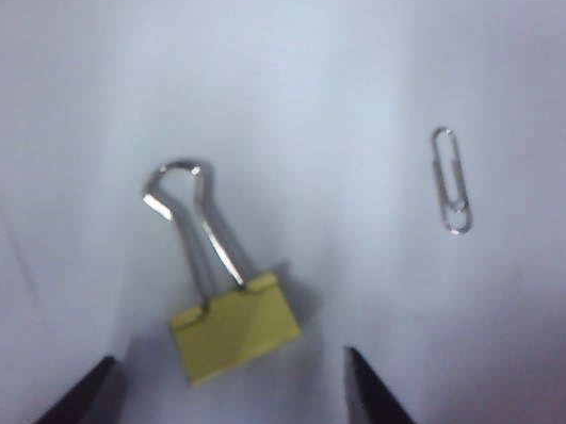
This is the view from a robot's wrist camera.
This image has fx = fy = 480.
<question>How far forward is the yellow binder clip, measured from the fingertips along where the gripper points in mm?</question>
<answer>around 12 mm</answer>
